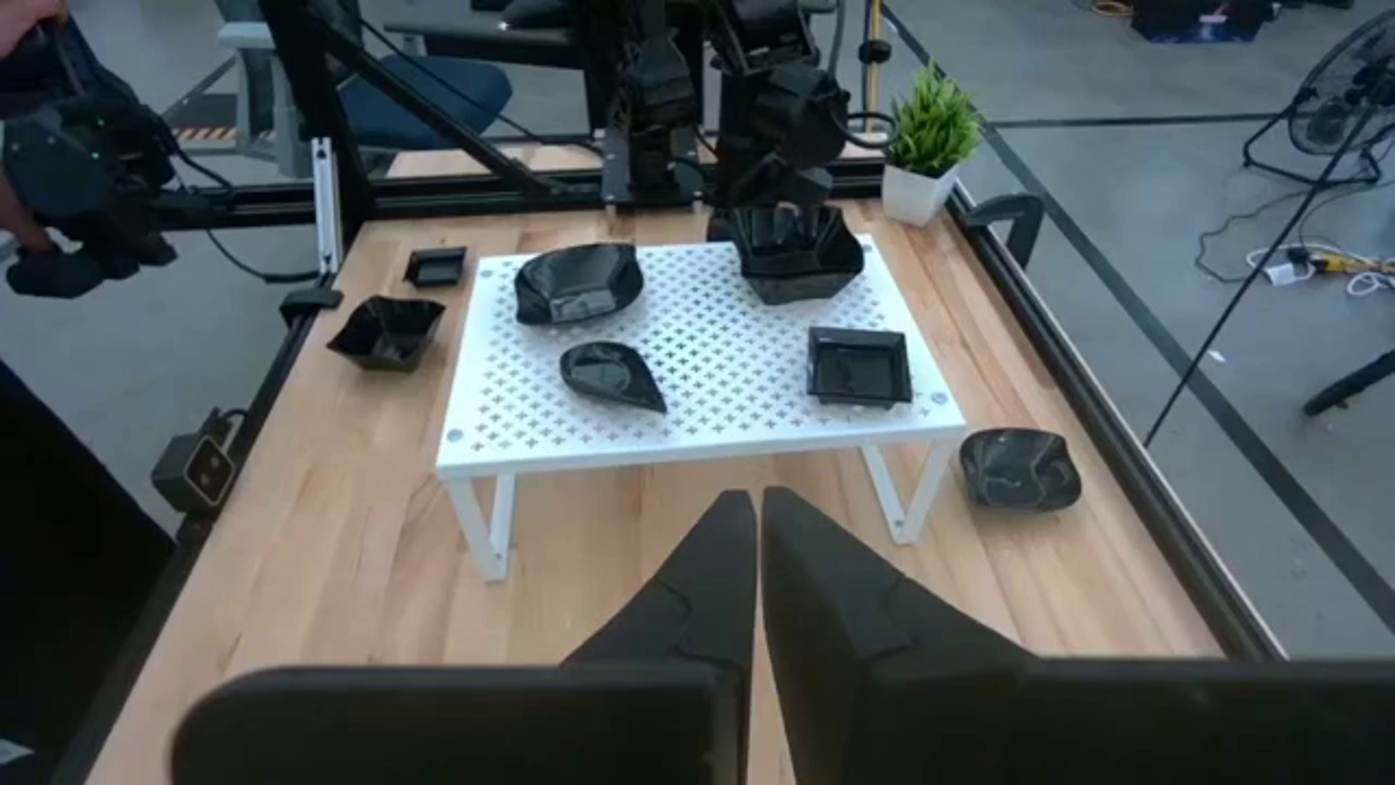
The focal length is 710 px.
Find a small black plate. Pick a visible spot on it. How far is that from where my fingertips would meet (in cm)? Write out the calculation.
Where the fingertips would meet: at (762, 515), depth ≈ 10.9 cm
Small black plate: at (859, 367), depth ≈ 44.1 cm
Forward = object depth - fingertip depth = 44.1 - 10.9 = 33.2 cm
Right of the fingertips ≈ 9.3 cm
Down from the fingertips ≈ -3.6 cm
Total distance = √(forward² + right² + down²) = √(33.2² + 9.3² + (-3.6)²) = 34.7 cm
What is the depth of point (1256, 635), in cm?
45.7
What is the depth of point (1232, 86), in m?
3.28
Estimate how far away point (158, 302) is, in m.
1.99
